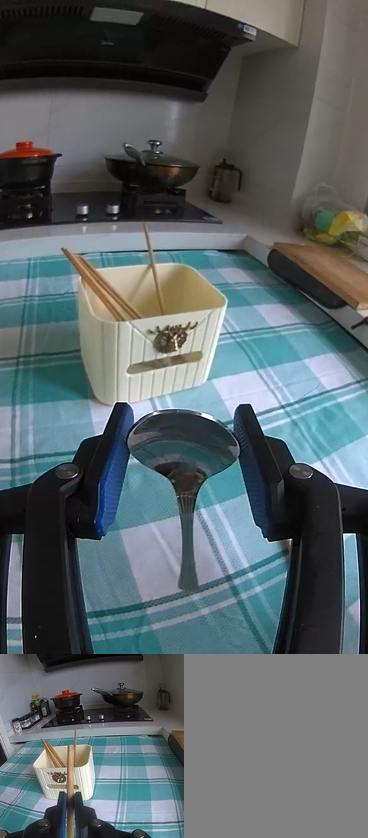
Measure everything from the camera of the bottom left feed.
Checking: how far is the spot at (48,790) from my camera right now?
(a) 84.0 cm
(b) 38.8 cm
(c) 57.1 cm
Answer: (b)
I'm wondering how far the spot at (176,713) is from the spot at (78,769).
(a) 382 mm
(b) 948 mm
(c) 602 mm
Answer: (b)
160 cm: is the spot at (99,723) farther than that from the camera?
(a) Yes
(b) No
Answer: (b)
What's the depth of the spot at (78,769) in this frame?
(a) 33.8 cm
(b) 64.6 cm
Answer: (a)
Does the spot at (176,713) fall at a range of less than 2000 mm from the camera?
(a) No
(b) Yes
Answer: (b)
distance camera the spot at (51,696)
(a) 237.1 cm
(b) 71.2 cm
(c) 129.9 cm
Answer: (c)
